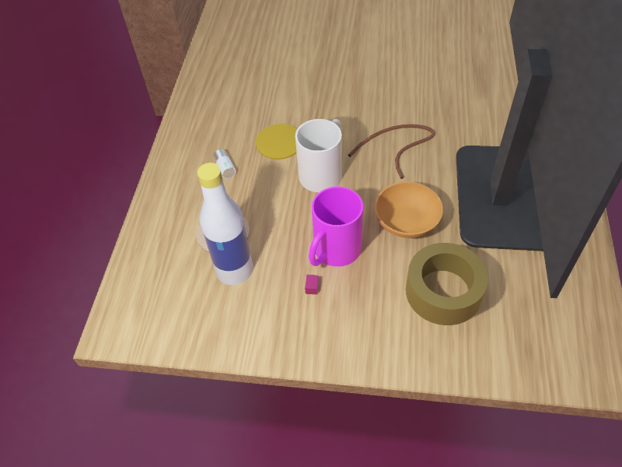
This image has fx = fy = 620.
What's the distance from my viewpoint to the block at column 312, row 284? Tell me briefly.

Around 949 mm.

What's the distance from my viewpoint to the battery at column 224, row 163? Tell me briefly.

Around 1093 mm.

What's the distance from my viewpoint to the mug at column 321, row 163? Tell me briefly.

Around 1018 mm.

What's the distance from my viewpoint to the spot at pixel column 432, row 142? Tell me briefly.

Around 1136 mm.

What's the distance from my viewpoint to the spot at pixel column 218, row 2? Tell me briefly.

Around 1426 mm.

